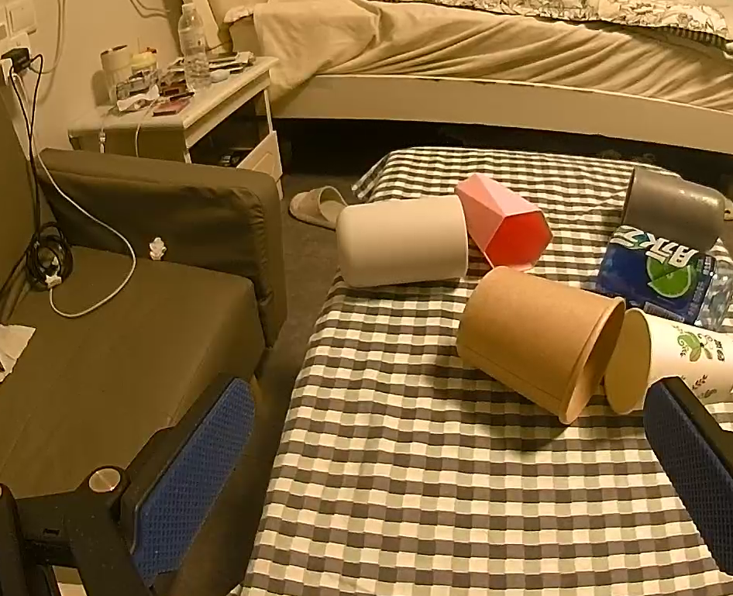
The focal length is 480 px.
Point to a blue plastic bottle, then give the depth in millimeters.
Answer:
(667, 272), 303 millimeters

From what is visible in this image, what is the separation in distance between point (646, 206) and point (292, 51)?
1.184m

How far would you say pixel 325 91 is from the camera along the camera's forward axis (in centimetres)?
130.4

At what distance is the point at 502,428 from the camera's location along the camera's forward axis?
11.77 inches

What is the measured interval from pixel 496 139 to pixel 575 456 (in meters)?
1.253

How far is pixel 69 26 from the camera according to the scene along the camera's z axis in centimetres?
85.4

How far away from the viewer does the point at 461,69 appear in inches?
46.78

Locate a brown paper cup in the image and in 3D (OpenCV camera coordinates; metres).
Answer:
(539, 346), at (0.100, 0.029, 0.264)

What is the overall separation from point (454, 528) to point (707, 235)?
359 mm

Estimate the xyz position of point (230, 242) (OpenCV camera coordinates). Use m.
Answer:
(-0.225, -0.085, 0.760)

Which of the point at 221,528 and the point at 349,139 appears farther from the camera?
the point at 349,139

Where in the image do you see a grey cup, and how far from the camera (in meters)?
(675, 198), 0.377 meters

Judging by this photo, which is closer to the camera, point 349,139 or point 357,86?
point 357,86

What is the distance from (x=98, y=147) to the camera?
953 mm

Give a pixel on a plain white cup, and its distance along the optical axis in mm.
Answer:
(404,241), 368 mm

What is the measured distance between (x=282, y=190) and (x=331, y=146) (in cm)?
28.0

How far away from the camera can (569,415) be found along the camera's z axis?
0.288 metres

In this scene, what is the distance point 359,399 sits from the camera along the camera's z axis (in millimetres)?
325

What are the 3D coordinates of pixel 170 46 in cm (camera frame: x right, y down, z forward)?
(-65.4, -75.7, 126.4)

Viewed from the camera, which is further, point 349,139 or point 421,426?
point 349,139

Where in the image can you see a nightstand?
(179, 117)

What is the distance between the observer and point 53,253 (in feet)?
2.573

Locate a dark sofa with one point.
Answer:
(39,334)
